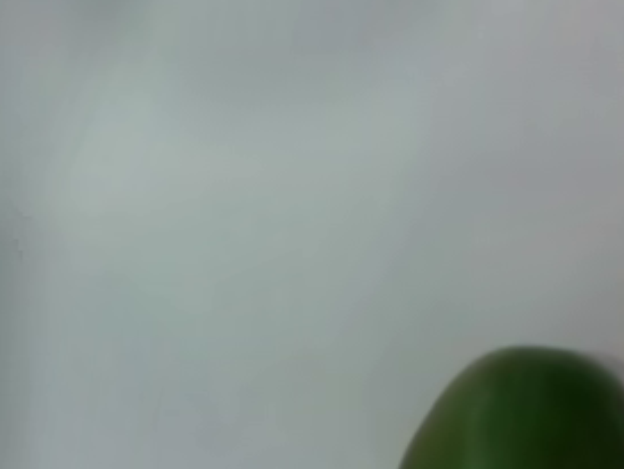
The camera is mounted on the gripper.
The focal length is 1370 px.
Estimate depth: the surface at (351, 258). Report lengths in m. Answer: 0.226
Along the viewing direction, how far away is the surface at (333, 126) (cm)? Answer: 23.1
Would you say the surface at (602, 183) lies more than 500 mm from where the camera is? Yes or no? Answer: no
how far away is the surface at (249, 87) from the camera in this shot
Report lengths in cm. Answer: 23.6
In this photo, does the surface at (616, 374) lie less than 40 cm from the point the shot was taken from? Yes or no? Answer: yes
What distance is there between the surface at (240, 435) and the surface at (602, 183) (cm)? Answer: 7.0
